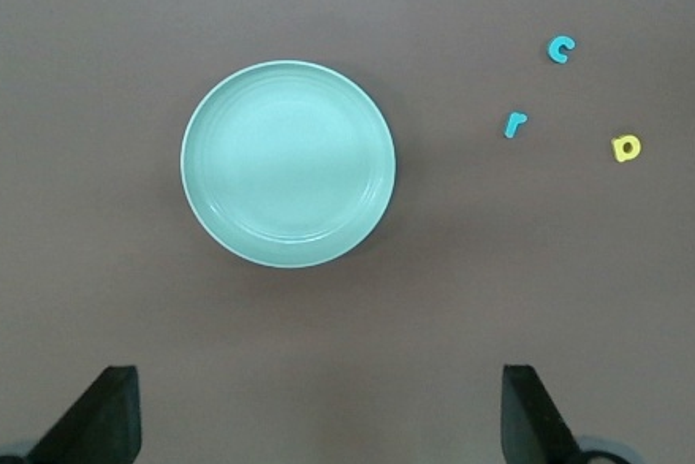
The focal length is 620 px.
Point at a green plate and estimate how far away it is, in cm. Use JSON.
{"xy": [287, 154], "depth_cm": 58.7}
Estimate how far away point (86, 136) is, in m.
0.581
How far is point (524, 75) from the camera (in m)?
0.586
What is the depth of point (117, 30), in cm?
56.3
